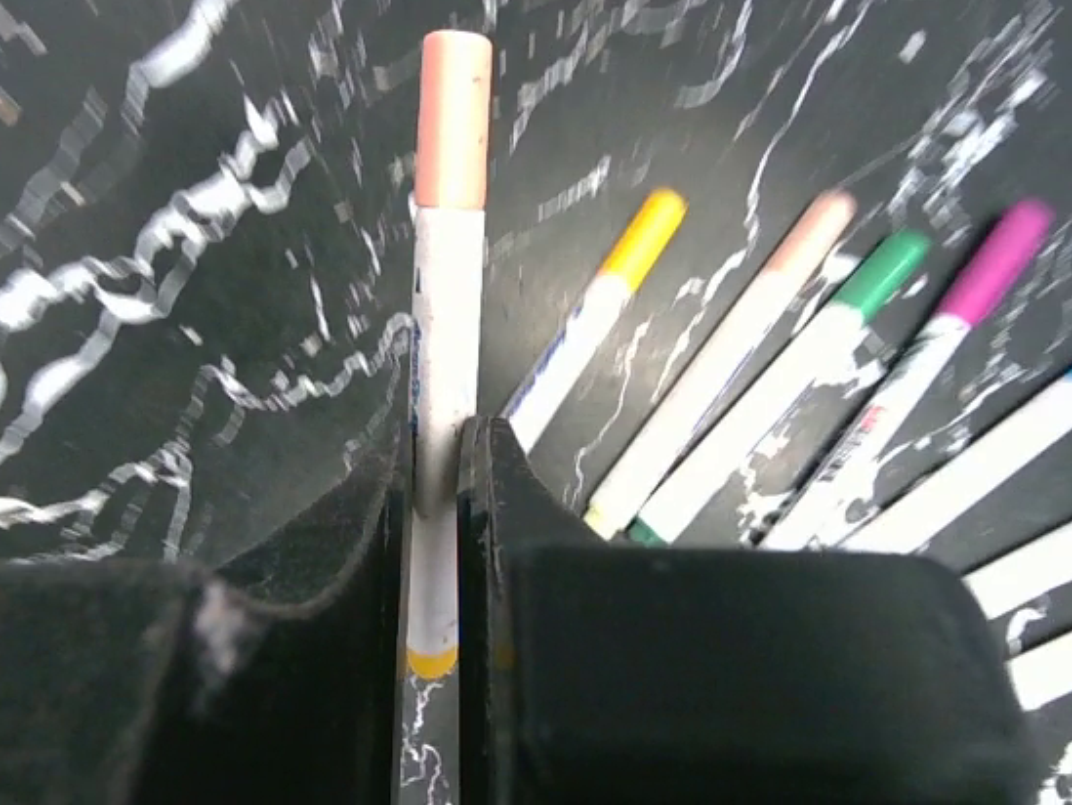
[INFO] the peach cap grip opening: 1.2 cm
[INFO] physical length of the peach cap: 3.0 cm
[INFO] distance camera to the thin white pen: 13.7 cm
